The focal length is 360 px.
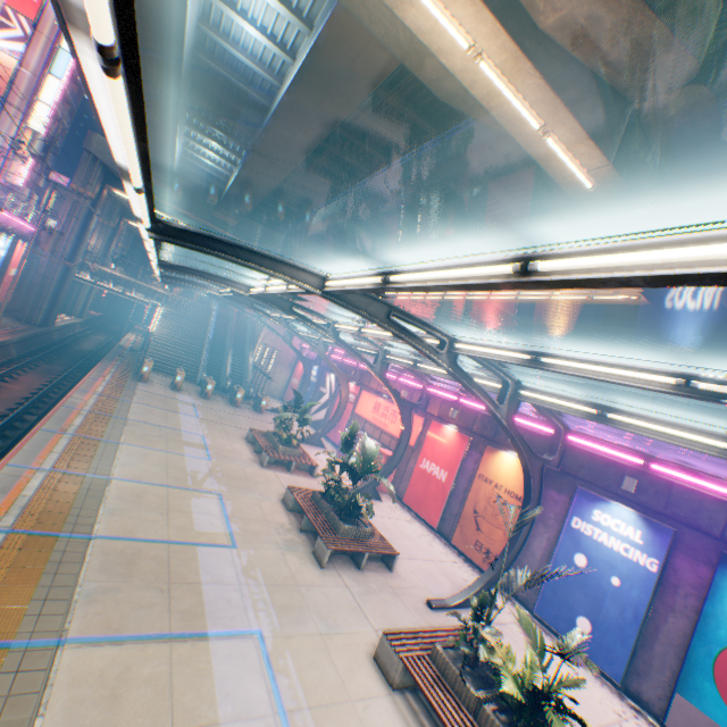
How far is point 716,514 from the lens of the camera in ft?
30.1

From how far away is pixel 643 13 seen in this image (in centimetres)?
650

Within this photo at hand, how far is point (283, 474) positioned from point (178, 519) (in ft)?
21.8

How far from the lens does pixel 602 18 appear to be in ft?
22.0

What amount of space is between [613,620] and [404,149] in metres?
18.3

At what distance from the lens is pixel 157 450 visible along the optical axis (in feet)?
45.2

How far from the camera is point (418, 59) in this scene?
8.74m

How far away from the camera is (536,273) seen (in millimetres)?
3150

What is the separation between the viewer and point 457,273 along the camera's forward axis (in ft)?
12.9

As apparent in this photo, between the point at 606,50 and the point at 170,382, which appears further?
the point at 170,382

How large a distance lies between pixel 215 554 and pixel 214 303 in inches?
1299

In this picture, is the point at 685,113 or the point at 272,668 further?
the point at 685,113

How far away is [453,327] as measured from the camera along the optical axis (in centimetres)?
5056

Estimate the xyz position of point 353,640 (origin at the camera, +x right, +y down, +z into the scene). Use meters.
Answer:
(-0.21, 6.03, 7.92)

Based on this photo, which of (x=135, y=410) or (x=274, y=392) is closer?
(x=135, y=410)

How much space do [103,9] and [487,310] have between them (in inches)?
2459

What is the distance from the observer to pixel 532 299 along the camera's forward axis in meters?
23.5

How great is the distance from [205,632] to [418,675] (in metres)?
4.06

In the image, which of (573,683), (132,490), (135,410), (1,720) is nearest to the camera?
(1,720)

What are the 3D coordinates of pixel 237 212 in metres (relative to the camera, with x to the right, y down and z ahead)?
(-9.97, -11.95, 28.86)

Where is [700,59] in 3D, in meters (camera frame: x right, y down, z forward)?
(6.95, -6.27, 7.50)

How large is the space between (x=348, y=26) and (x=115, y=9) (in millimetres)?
10806

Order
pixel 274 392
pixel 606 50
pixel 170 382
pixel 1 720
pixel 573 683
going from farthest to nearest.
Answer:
1. pixel 274 392
2. pixel 170 382
3. pixel 606 50
4. pixel 573 683
5. pixel 1 720
